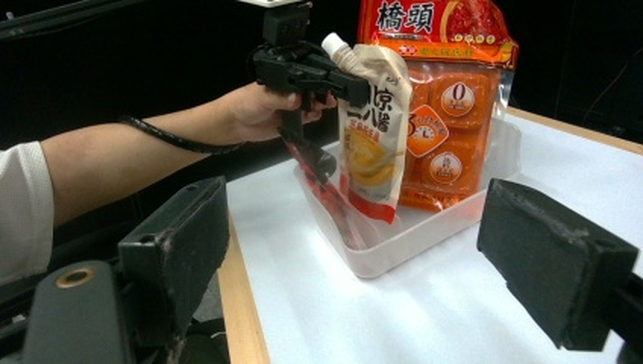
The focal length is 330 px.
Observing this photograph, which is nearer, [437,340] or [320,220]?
[437,340]

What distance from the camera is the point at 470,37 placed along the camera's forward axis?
37.6 cm

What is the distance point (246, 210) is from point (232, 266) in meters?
0.104

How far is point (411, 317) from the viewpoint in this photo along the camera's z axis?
30.1 cm

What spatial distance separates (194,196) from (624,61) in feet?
5.396

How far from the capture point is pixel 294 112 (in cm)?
38.2

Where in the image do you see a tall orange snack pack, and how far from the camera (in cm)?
(446, 99), 38.1 cm

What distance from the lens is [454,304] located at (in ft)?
0.993

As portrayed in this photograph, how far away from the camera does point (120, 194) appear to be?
0.410 m

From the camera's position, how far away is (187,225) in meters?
0.074

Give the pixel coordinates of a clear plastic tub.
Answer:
[425,231]

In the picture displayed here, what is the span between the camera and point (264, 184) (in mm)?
571

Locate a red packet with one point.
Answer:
[326,188]

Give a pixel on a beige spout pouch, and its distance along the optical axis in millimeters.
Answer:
(375,144), 311 millimeters

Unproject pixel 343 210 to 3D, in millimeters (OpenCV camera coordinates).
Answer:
(23, 29, 338)

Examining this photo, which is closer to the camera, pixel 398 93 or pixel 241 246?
pixel 398 93

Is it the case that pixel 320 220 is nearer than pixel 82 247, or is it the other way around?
pixel 320 220

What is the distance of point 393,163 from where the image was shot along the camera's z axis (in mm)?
306

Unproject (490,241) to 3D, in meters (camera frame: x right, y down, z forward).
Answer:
(0.045, 0.016, 0.088)

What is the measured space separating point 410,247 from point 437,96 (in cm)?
17.9

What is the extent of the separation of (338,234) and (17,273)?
36.2 centimetres
